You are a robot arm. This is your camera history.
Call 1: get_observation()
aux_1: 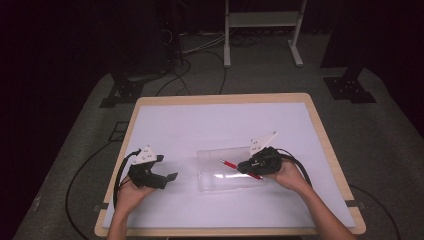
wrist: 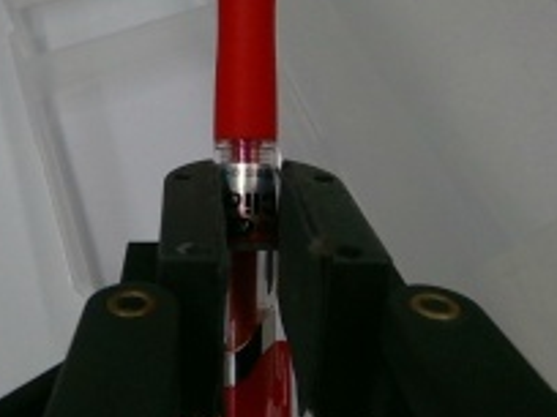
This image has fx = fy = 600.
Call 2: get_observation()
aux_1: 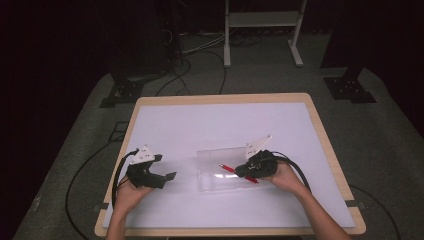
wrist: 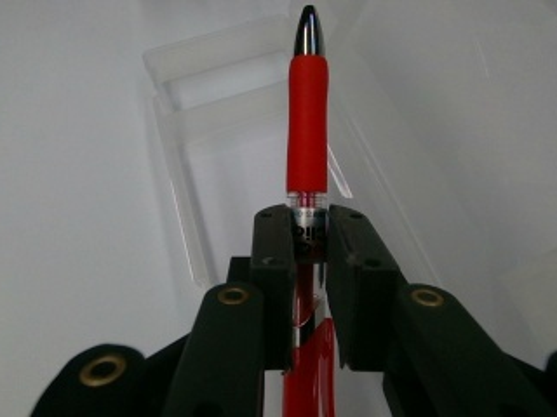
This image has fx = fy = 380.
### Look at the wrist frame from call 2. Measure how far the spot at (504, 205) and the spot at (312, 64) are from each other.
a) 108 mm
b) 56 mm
a

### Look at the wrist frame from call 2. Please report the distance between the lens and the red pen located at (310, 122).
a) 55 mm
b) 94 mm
b

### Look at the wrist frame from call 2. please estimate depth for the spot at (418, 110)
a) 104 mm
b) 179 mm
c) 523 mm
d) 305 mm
b

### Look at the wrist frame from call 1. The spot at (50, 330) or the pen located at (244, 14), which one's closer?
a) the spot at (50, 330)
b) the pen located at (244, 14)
b

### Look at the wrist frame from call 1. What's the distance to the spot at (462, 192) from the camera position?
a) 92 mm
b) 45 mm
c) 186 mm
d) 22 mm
c

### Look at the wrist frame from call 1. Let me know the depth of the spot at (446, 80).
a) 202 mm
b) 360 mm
a

